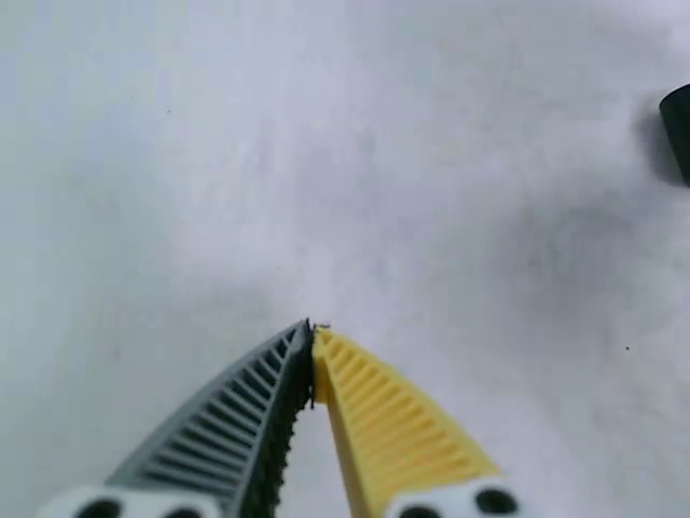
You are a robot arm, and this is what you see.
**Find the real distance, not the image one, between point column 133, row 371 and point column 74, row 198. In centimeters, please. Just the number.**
8.1

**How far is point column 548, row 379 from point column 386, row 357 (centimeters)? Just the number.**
5.5

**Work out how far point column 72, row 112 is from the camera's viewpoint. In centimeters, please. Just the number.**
22.1

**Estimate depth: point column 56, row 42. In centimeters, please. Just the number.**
23.7

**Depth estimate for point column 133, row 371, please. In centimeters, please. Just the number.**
17.9

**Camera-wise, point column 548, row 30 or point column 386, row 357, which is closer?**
point column 386, row 357

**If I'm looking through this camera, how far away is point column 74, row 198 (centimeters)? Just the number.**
20.6

